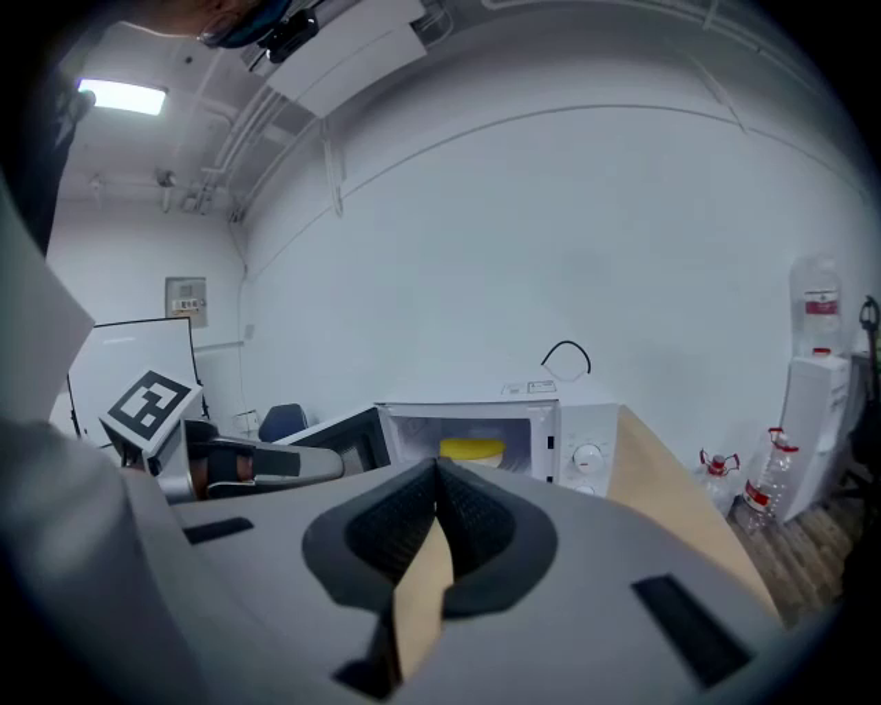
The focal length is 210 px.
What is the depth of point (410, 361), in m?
1.000
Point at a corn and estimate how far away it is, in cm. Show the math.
Position in the image: (472, 448)
Endpoints: (439, 449), (504, 449)
Size in pixels = 504 − 439 = 65 px
Physical size ≈ 15.0 cm
Depth = focal length × physical size ÷ size in pixels = 210 × 15.0 ÷ 65 = 48.5 cm
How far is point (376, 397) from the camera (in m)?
1.120
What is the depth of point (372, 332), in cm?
107.4
